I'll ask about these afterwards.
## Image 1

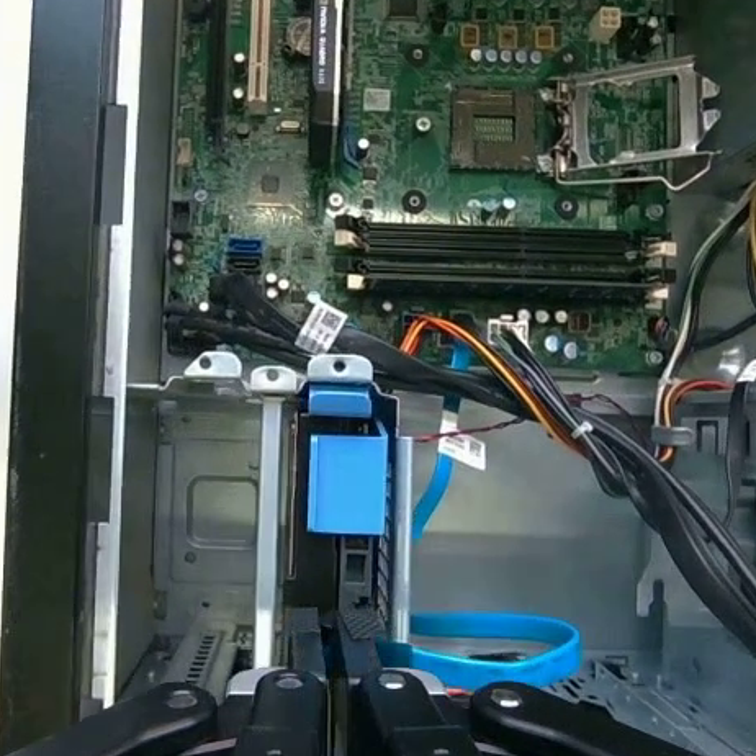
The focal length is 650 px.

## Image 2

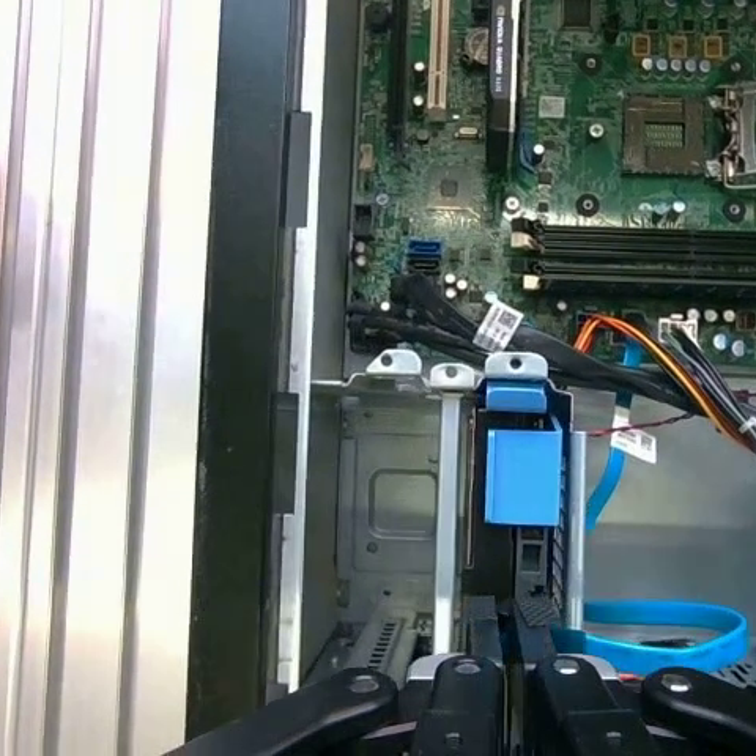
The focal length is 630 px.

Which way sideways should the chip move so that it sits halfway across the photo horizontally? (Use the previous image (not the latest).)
Left

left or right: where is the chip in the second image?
Right

